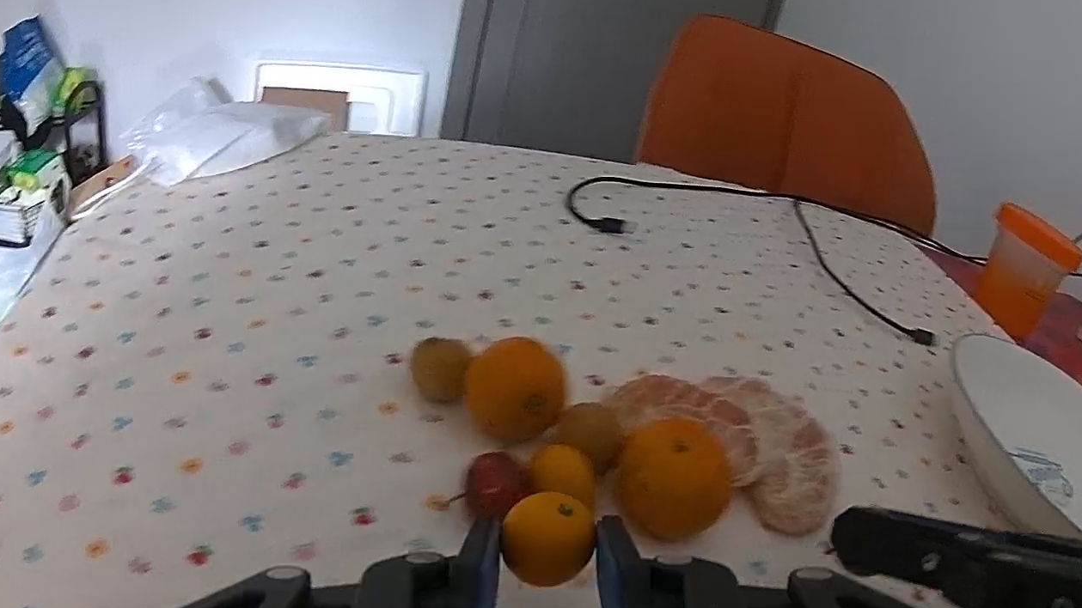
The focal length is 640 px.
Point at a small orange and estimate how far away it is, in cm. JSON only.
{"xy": [547, 537], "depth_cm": 13.7}
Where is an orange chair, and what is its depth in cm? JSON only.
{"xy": [787, 116], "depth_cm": 79.3}
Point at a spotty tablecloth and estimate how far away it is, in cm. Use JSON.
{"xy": [233, 339], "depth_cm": 25.9}
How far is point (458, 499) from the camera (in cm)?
22.1
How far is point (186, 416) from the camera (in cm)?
21.7
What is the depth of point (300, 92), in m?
1.473
